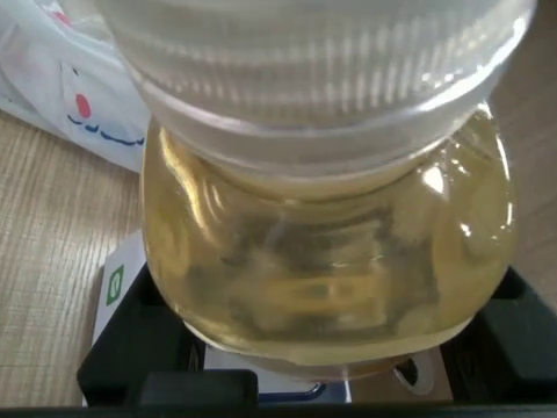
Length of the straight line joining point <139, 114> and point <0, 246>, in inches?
Point <139, 114> and point <0, 246> sit about 4 inches from each other.
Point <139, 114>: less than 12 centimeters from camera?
No.
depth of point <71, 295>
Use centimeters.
Point <71, 295> appears at a camera distance of 19 centimeters.
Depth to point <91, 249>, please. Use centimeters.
Measured from the camera, point <91, 249> is 21 centimeters away.
